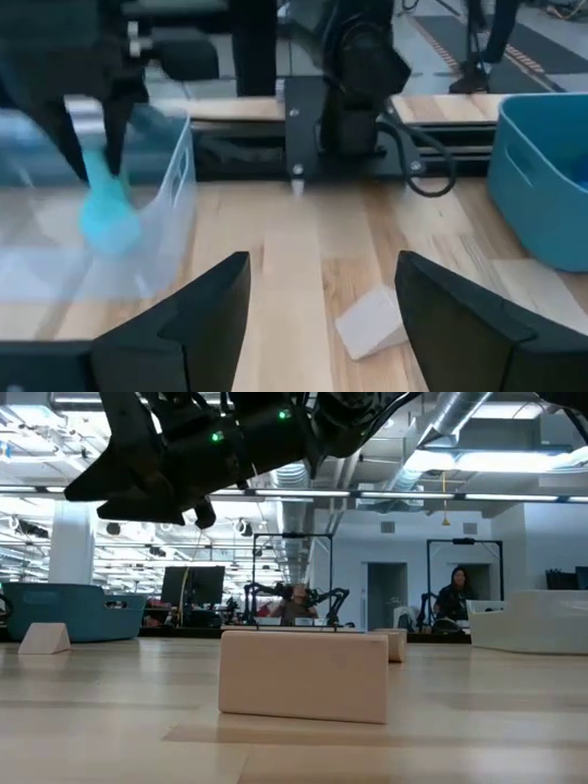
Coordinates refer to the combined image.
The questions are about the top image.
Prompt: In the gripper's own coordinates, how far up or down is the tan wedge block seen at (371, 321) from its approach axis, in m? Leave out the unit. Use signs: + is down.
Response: 0.087

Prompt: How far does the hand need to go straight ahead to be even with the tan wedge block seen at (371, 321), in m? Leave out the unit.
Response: 0.085

